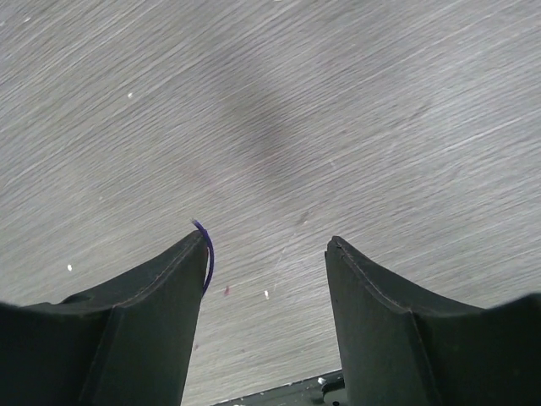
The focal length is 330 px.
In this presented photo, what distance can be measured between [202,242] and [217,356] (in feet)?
0.709

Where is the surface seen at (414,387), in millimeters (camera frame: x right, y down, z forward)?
(28, 36, 64)

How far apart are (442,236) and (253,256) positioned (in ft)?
0.485

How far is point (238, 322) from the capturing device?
0.297 metres

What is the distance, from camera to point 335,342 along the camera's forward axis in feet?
0.950

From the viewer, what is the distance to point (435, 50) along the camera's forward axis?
0.696ft

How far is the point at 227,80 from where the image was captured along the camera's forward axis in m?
0.236

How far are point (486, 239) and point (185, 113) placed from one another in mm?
243

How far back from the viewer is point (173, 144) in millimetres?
255

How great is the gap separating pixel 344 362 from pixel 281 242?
0.157 m

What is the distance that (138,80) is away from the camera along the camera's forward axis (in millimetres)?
244

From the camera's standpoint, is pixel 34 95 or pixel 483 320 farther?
pixel 34 95

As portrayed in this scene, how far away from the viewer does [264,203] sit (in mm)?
260

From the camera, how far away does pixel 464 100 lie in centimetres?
21.8

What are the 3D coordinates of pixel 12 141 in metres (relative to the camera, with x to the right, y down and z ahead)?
(-0.217, -0.051, 0.274)

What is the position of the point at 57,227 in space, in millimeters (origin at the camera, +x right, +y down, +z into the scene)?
(-191, 22, 293)

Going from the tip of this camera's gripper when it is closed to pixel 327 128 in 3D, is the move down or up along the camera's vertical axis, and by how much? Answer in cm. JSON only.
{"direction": "up", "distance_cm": 7.1}

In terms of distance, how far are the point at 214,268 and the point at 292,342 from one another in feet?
0.322

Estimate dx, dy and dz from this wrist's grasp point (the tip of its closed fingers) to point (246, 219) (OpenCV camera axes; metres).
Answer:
(-0.018, -0.005, 0.117)

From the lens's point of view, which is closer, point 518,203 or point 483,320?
point 483,320

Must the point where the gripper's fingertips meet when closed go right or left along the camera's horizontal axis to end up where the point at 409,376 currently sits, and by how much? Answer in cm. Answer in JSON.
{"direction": "right", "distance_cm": 3.0}

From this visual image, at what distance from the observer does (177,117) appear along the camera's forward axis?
0.815 ft

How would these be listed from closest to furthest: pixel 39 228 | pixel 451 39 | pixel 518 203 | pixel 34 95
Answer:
1. pixel 451 39
2. pixel 518 203
3. pixel 34 95
4. pixel 39 228

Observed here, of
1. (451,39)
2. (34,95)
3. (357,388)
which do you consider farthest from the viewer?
(34,95)

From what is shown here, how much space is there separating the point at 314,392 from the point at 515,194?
0.240 meters

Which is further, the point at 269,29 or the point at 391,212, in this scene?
the point at 391,212

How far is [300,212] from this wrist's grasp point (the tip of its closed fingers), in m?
0.112
